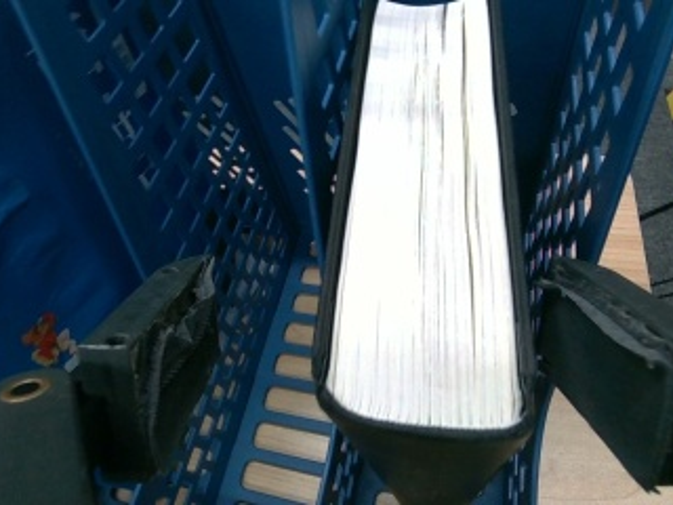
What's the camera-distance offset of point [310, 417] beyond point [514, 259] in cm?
20.2
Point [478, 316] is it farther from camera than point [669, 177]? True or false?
false
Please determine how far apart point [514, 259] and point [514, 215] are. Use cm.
1.4
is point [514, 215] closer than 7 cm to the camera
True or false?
false
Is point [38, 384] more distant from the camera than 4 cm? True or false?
true
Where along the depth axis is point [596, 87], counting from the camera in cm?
14.4
